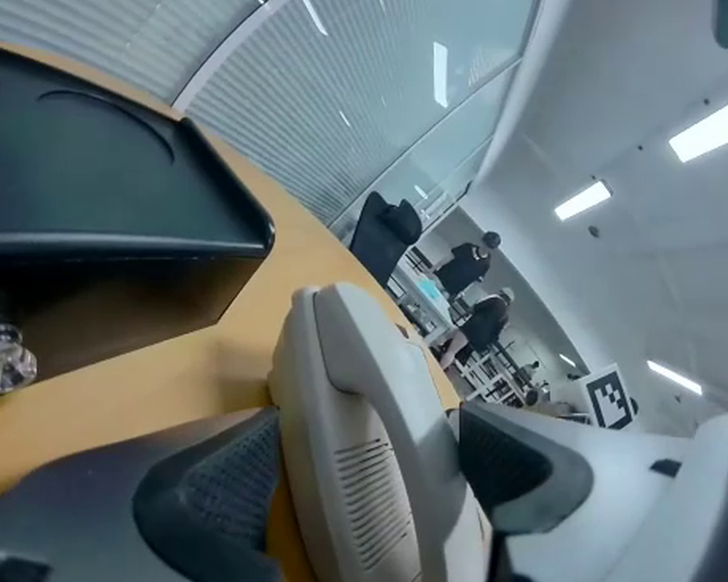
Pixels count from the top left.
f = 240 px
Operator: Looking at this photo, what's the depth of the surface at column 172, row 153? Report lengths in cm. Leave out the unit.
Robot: 10.7
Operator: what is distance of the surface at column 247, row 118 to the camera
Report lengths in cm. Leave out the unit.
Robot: 54.8
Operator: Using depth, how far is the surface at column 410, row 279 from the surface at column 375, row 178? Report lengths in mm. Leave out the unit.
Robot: 677
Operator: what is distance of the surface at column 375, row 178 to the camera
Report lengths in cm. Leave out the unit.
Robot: 137.1
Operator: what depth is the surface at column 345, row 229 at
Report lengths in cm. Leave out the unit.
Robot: 170.0
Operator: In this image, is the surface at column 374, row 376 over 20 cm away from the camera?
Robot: no
